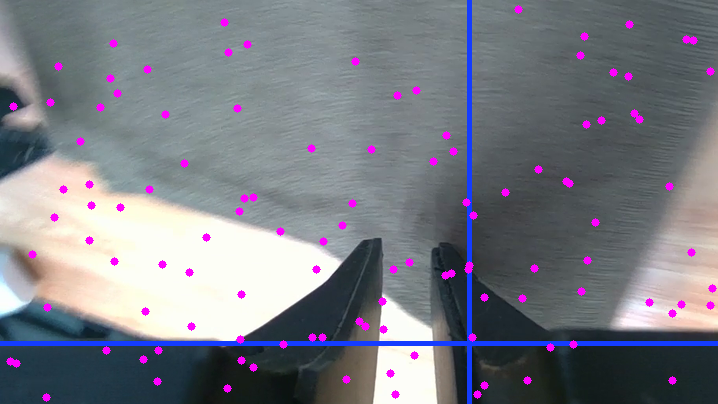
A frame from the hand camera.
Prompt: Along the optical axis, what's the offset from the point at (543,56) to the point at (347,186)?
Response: It's 5.7 cm deeper.

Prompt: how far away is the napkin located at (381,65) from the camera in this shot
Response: Looks like 15.1 cm.

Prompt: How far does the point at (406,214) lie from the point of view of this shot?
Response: I'd estimate 18.0 cm.

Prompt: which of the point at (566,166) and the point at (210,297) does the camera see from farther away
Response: Farther: the point at (210,297)

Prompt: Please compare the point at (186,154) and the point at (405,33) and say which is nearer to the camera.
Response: That would be the point at (405,33).

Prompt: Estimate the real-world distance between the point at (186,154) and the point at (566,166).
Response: Estimated: 15.0 cm.

